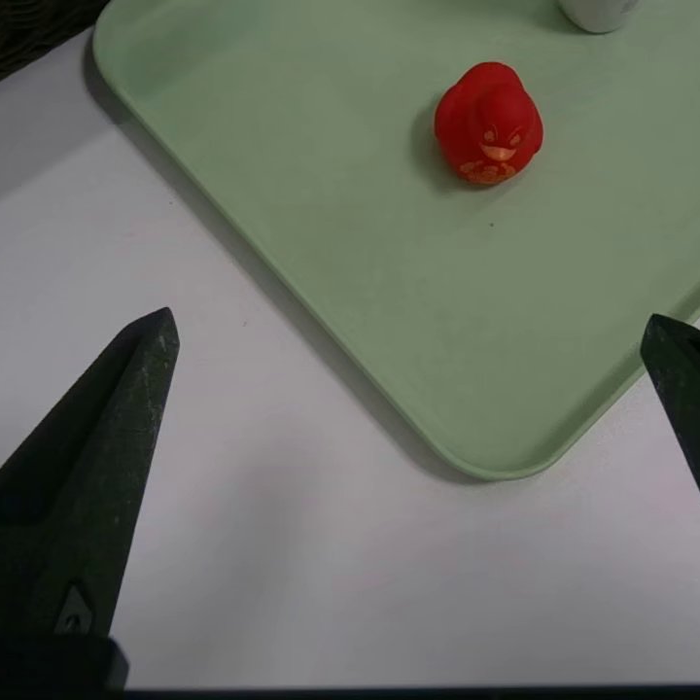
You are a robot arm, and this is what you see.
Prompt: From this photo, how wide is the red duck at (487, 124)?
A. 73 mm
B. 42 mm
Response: B

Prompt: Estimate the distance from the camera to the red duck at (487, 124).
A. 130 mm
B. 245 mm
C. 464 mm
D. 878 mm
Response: B

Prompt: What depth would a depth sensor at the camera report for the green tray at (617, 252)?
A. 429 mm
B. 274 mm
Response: B

